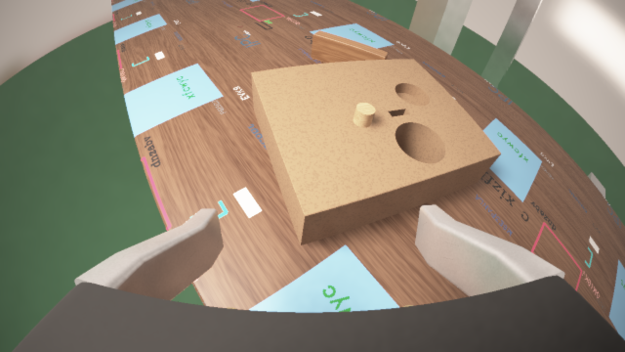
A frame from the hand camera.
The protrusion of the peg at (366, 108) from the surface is 1.5 centimetres.
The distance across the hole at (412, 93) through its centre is 4.0 centimetres.
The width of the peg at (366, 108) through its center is 1.6 centimetres.
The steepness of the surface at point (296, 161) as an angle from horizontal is 0 degrees.
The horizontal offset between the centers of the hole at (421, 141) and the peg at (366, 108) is 5.5 centimetres.
